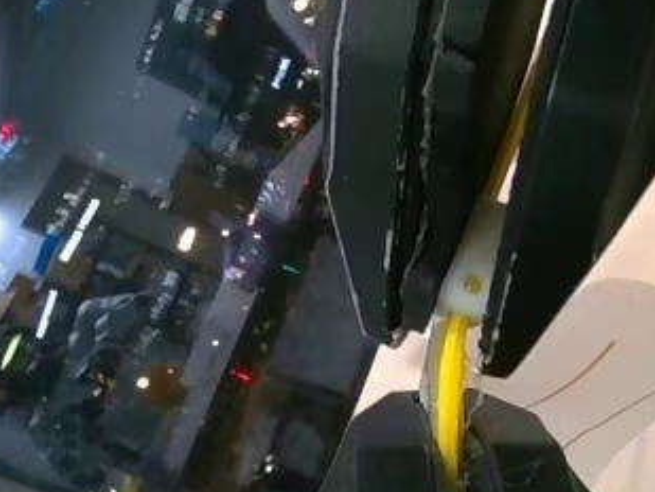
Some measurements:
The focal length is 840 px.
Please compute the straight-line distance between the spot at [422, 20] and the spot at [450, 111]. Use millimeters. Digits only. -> 8
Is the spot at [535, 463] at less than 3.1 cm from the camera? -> no
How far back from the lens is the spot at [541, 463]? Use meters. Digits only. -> 0.071
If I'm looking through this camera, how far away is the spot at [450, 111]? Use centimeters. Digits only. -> 7.3
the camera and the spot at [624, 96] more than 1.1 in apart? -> yes
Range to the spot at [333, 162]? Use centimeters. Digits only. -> 7.7
